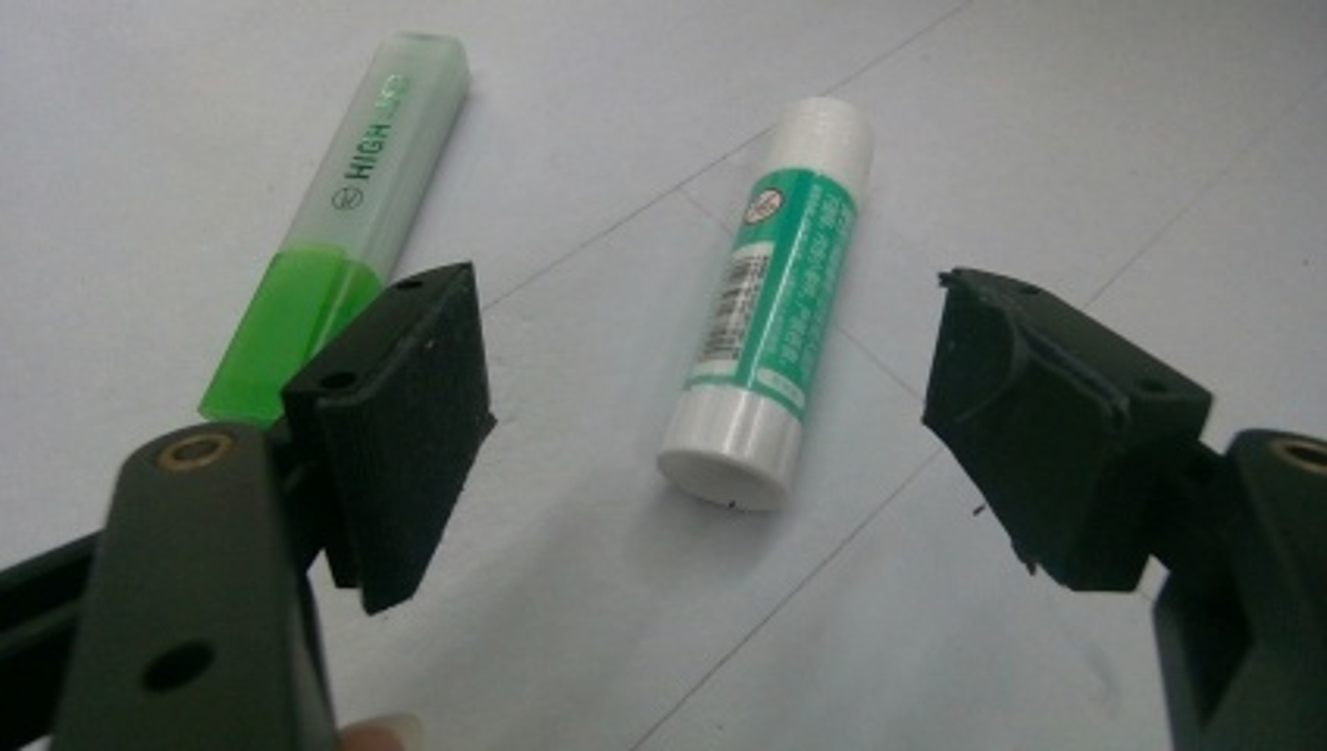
If someone at the camera is told to take the rightmost of the two, which do they pick, the green-and-white glue stick near 774,308 or the green highlighter near 352,201?
=> the green-and-white glue stick
From the camera's view, to catch the green highlighter near 352,201 before it topples sideways into the green-and-white glue stick near 774,308, put the support on its left or right side?
=> right
